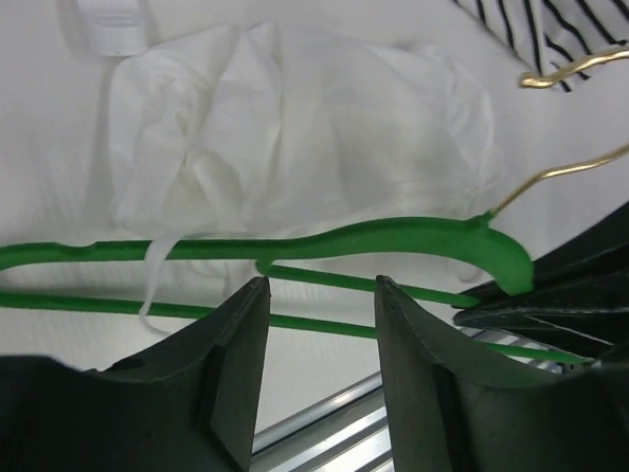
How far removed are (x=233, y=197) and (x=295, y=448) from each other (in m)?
0.190

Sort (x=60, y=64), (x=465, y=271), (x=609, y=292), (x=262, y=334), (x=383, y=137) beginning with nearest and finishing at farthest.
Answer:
(x=262, y=334) < (x=609, y=292) < (x=60, y=64) < (x=383, y=137) < (x=465, y=271)

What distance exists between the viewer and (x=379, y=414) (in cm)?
33.0

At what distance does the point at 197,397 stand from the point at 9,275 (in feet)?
0.658

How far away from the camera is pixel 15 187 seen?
21.1 centimetres

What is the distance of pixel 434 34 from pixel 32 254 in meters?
0.316

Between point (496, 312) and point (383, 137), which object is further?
point (383, 137)

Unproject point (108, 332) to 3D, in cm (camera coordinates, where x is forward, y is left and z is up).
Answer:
(23.7, 11.8, -5.6)

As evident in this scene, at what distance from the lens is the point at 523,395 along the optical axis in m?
0.044

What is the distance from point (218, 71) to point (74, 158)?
0.303 ft

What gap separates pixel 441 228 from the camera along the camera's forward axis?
0.540 ft

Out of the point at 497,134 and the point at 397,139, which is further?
the point at 497,134

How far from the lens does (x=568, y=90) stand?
388mm

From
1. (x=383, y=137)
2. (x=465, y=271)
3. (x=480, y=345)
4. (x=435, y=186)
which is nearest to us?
(x=480, y=345)

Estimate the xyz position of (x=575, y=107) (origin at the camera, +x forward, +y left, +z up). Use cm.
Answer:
(41.5, -26.7, 13.1)

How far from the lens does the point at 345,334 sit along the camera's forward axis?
29.9 cm

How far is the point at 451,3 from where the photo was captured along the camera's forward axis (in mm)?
332

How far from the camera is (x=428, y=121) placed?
27.8cm

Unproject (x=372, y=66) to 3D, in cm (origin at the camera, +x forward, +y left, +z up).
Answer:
(25.8, -3.6, 10.7)

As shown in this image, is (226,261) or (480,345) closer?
(480,345)

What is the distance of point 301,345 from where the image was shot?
0.293 m

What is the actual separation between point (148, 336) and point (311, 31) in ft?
0.703

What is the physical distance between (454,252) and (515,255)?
0.029 metres
